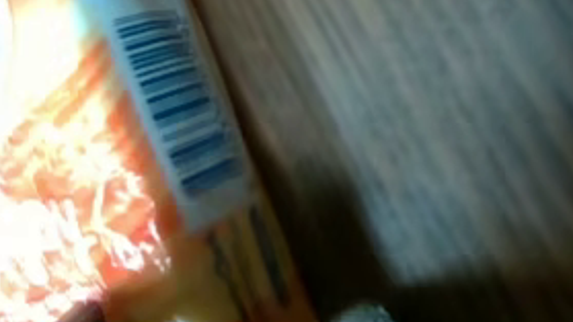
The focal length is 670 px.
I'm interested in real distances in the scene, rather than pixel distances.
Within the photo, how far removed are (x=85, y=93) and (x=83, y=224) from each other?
18 millimetres

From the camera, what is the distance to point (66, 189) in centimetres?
9.0

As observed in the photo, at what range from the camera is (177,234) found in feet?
0.28

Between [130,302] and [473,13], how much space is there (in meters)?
0.06

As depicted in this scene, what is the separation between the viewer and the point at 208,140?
9.3 cm

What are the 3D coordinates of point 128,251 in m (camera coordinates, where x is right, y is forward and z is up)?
(-0.021, 0.087, -0.012)

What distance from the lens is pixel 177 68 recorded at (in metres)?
0.09

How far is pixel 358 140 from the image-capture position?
0.09m

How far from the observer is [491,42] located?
0.271ft

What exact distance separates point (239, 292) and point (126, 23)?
39mm

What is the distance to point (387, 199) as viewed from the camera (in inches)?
3.73

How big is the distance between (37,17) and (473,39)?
0.186ft

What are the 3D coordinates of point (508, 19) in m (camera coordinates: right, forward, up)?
(0.027, 0.081, 0.017)

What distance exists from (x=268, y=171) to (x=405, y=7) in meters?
0.03

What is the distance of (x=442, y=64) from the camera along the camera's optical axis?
0.283ft

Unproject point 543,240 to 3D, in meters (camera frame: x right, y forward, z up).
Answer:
(0.032, 0.087, -0.010)

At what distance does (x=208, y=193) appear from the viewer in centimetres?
9.0

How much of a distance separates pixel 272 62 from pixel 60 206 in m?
0.04
